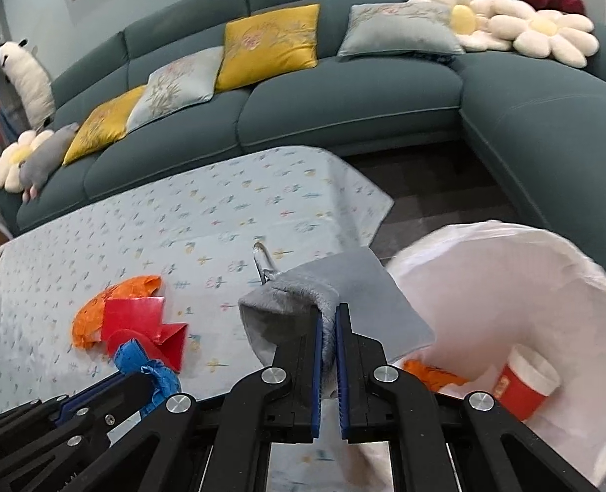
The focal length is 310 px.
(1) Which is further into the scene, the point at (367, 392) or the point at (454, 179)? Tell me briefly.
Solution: It's the point at (454, 179).
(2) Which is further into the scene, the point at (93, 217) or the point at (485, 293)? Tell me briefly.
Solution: It's the point at (93, 217).
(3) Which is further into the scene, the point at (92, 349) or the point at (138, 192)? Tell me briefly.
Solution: It's the point at (138, 192).
